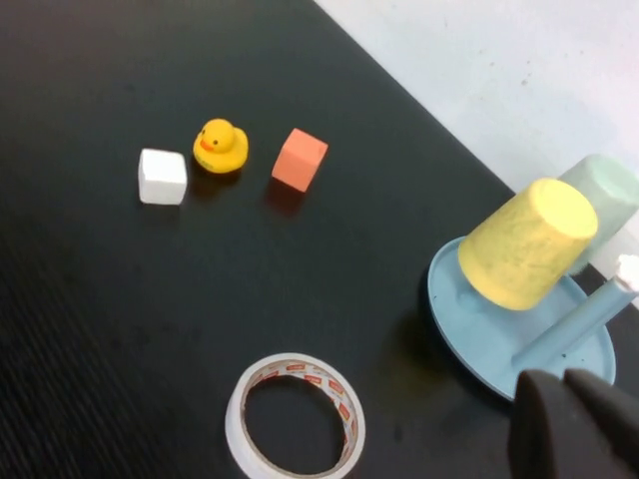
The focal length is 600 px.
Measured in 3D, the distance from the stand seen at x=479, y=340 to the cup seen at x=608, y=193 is 6.5 in.
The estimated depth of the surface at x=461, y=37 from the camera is 25.9 in.
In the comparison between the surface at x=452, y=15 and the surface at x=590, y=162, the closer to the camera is the surface at x=590, y=162.
